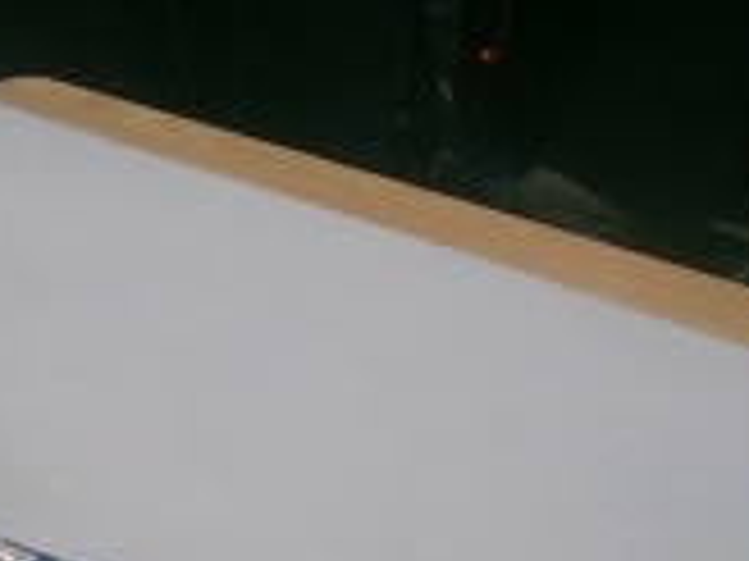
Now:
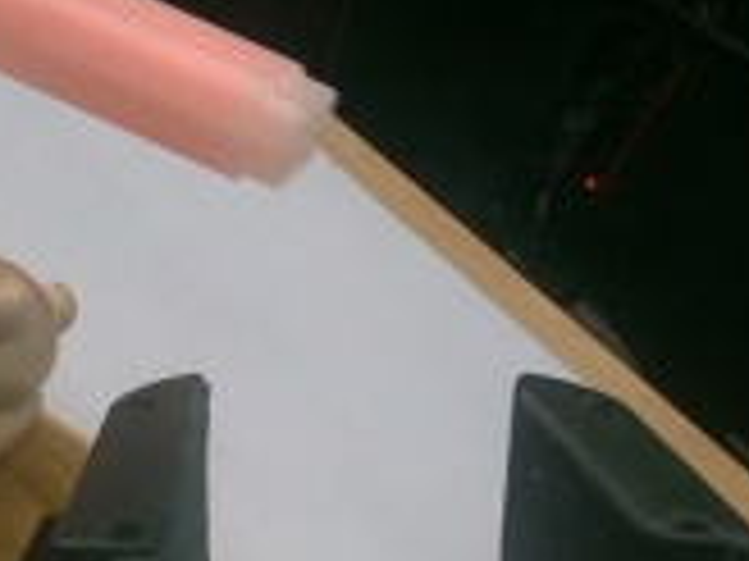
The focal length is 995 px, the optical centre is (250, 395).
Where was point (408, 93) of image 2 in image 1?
[266, 53]
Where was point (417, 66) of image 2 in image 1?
[262, 25]
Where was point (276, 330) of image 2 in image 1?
[66, 310]
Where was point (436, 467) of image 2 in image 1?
[240, 363]
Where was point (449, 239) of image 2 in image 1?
[259, 163]
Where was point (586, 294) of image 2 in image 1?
[531, 158]
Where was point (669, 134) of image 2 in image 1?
out of view
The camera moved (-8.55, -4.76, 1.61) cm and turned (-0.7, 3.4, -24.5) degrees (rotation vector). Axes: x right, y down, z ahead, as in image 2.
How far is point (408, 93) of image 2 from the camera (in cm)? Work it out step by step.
Match in image 1: (266, 53)
Lens distortion: small
With the camera's turn undone = (266, 53) rotated by (0.7, -3.4, 24.5) degrees = (352, 66)
Shift in x = 352 − 408 = -56 px
Pixels from centre = 352 − 250 = 102 px
Depth = (focal length × move right − pixels from centre × move ahead) / shift = (995 × (-8.55) − 102 × 1.61) / (-56) = (-8507.25 − 164.22) / (-56) = -8671.47 / (-56) = 154.8 cm
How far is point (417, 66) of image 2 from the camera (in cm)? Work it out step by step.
Match in image 1: (262, 25)
Lens distortion: small
With the camera's turn undone = (262, 25) rotated by (0.7, -3.4, 24.5) degrees = (360, 39)
Shift in x = 360 − 417 = -57 px
Pixels from centre = 360 − 250 = 110 px
Depth = (focal length × move right − pixels from centre × move ahead) / shift = (995 × (-8.55) − 110 × 1.61) / (-57) = (-8507.25 − 177.1) / (-57) = -8684.35 / (-57) = 152.4 cm
